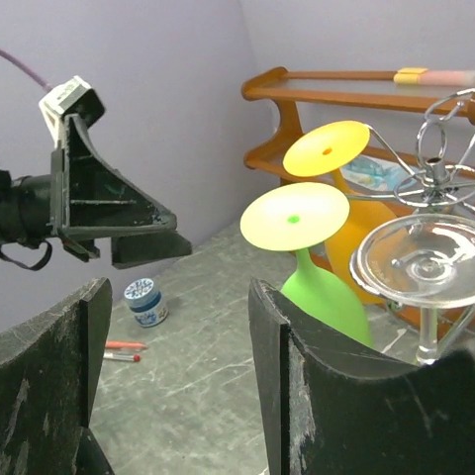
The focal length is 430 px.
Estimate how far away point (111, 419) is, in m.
0.65
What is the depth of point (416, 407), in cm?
4.2
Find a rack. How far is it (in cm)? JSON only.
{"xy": [367, 89], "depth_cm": 62.3}
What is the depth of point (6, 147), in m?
0.75
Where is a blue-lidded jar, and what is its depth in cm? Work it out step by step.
Position in the image: (142, 296)
Edge pixels: (135, 281), (156, 323)
Apparent size = √((156 − 135)² + (323 − 281)²) = 47 px
Actual size ≈ 8.9 cm
Distance = focal length × actual size ÷ apparent size = 430 × 8.9 ÷ 47 = 81.4 cm
